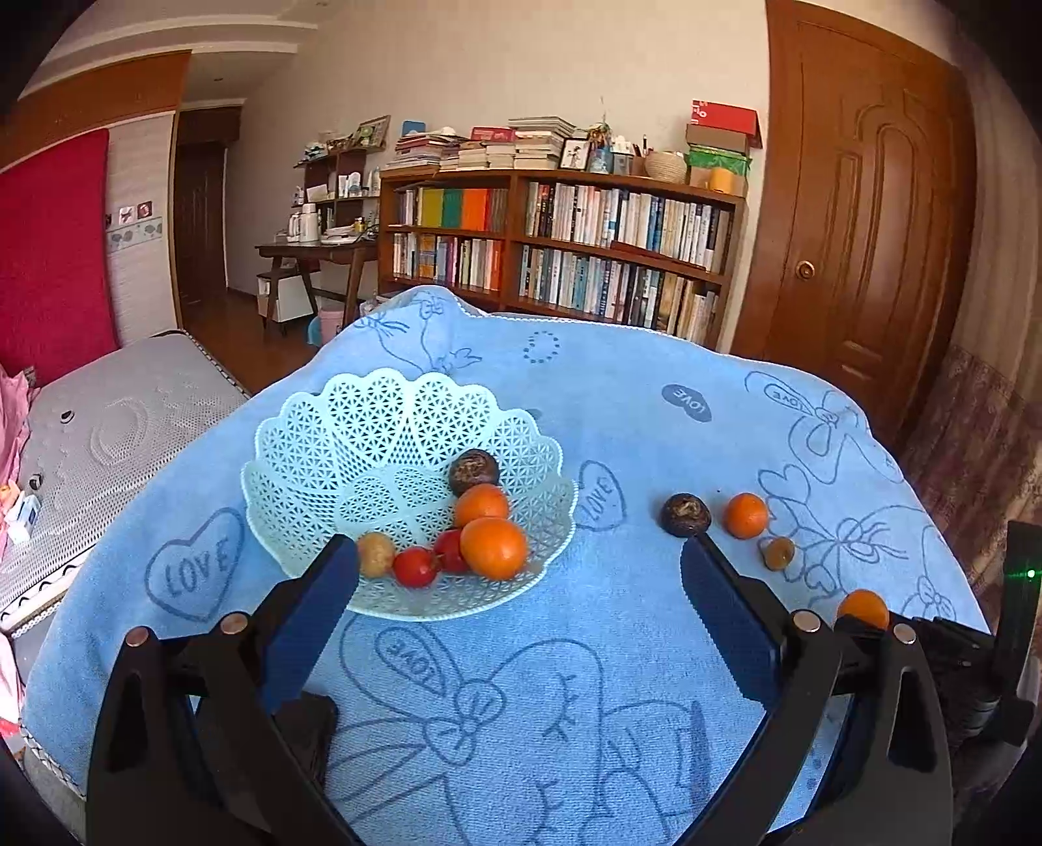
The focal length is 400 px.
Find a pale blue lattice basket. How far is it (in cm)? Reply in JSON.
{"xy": [312, 423], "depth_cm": 27.6}
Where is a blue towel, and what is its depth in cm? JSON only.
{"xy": [585, 403], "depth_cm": 43.8}
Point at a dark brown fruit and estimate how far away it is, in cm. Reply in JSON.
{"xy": [473, 471], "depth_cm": 29.1}
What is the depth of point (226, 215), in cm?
367.5
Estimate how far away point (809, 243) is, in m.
0.993
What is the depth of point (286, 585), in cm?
7.8
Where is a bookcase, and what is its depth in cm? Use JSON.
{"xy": [562, 243], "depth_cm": 133.4}
